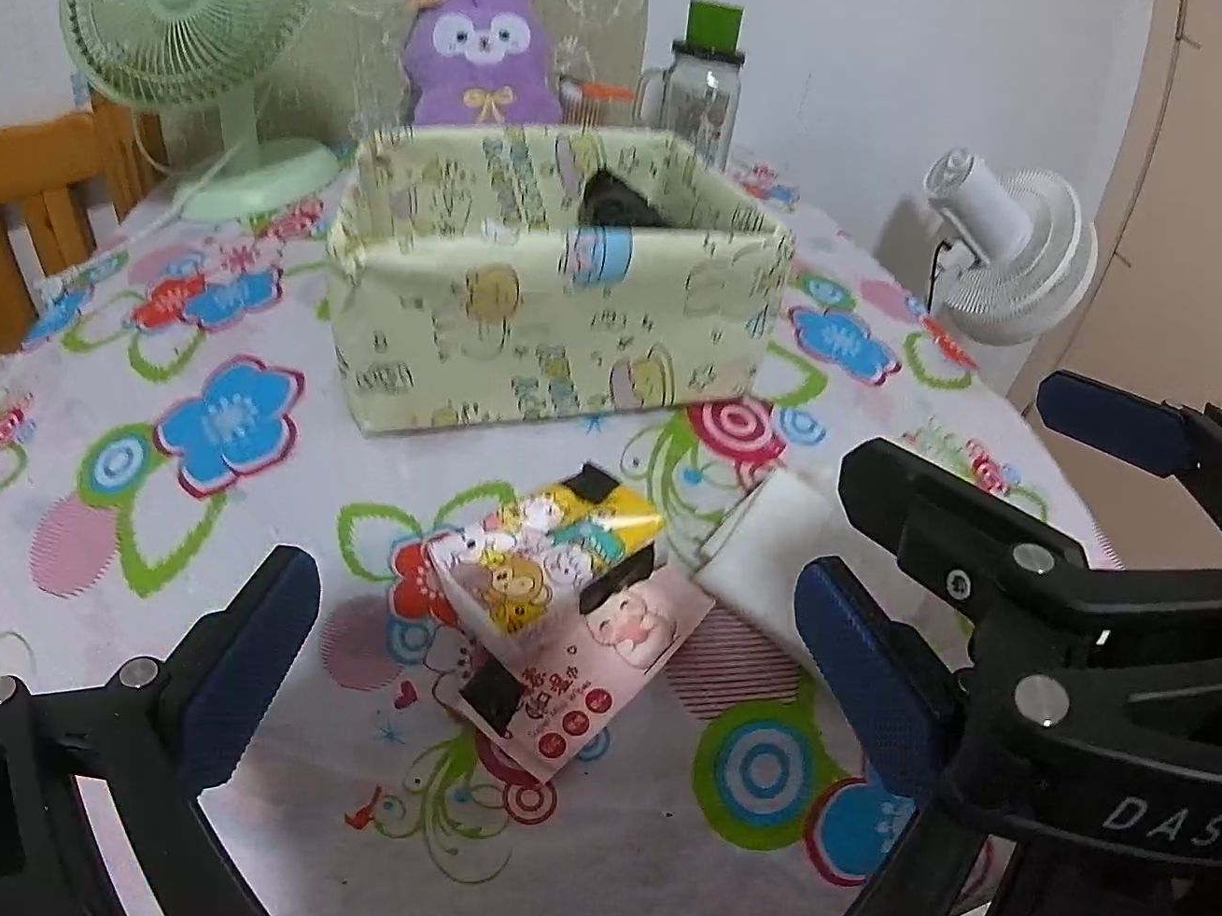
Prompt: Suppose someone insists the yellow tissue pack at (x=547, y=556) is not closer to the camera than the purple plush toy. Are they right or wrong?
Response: Wrong.

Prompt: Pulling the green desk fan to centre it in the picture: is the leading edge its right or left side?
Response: Right.

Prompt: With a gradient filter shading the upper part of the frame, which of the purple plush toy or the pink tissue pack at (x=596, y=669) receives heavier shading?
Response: The purple plush toy.

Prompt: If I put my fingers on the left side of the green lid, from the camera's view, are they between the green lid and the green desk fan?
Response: Yes.

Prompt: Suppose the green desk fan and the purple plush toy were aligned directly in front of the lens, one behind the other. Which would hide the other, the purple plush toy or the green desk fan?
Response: The green desk fan.

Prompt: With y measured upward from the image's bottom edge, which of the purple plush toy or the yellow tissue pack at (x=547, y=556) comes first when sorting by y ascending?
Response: The yellow tissue pack.

